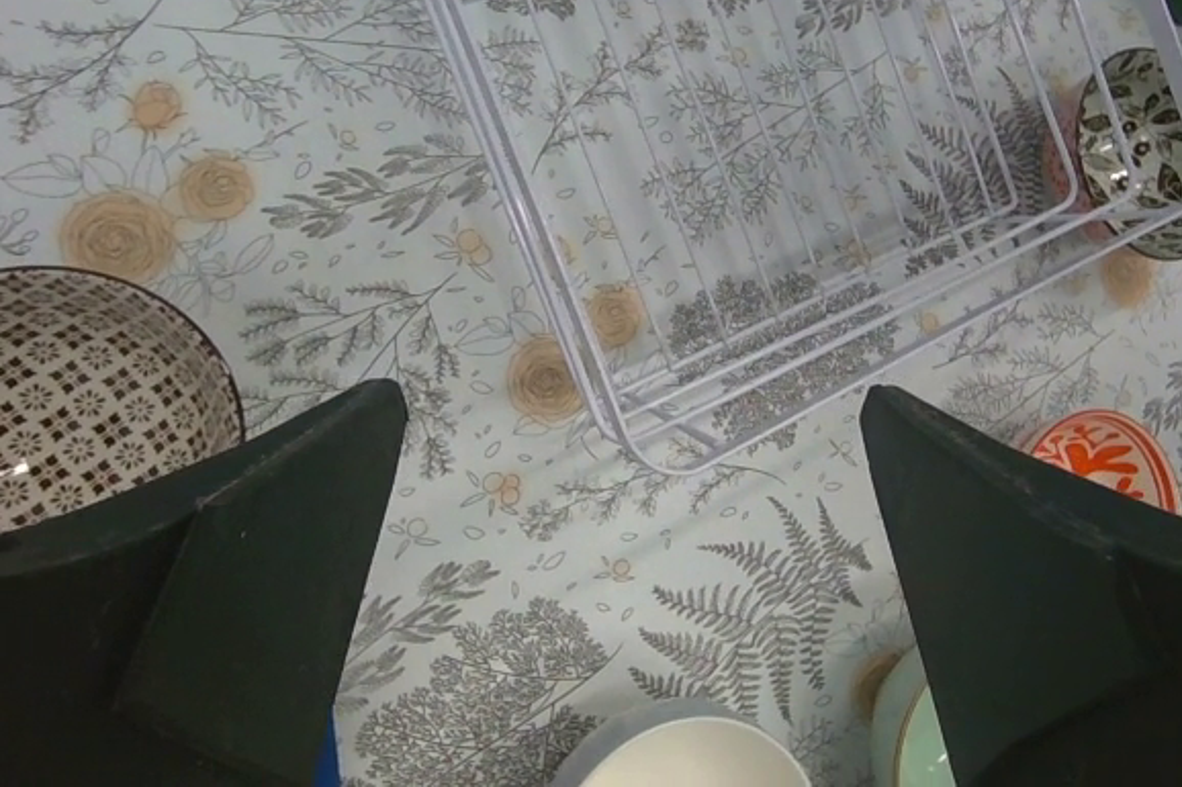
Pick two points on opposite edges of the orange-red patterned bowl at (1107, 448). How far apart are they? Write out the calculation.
Real size ≈ 6.8 cm
Edges: (1054, 425), (1175, 475)
Size in pixels = √((1175 - 1054)² + (475 - 425)²) = 131 px
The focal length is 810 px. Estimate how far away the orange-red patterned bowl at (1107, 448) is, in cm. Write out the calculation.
Depth = focal length · real size / size in pixels = 810 · 6.8 / 131 = 42.0 cm
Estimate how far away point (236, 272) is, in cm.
32.6
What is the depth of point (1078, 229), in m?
0.481
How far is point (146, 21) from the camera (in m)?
0.322
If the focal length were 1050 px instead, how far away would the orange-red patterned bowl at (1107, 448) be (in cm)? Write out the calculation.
Depth = focal length · real size / size in pixels = 1050 · 6.8 / 131 = 54.5 cm
